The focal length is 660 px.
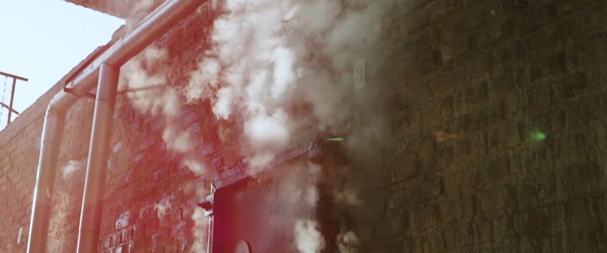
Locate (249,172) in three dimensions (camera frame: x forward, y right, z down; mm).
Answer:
(4836, -396, 337)

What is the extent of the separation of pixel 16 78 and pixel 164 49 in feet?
21.4

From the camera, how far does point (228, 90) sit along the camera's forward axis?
17.7ft

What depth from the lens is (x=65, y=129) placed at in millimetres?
7832

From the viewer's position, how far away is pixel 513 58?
134 inches

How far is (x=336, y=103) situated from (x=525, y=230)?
1615 mm

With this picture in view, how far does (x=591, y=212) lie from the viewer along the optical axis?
2.89 metres

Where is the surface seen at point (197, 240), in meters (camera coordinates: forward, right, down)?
(5.25, -0.84, 0.91)

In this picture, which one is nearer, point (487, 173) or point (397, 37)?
point (487, 173)

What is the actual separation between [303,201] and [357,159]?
0.48 meters

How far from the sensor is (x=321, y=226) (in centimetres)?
405

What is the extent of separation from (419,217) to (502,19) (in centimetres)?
115

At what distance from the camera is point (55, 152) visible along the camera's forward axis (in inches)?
296

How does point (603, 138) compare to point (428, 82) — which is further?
point (428, 82)

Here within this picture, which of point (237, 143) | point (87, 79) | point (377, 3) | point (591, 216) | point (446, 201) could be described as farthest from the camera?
point (87, 79)

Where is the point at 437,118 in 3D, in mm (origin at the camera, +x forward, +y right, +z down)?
(3684, 749, -42)

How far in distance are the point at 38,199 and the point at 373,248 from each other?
15.6 feet

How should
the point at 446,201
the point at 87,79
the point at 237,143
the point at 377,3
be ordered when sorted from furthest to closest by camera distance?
1. the point at 87,79
2. the point at 237,143
3. the point at 377,3
4. the point at 446,201

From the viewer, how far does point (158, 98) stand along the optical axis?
6.31m

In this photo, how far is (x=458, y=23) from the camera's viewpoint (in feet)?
12.3

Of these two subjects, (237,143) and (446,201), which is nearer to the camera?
(446,201)

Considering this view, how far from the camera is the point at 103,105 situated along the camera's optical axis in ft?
20.9

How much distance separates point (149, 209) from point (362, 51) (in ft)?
8.94
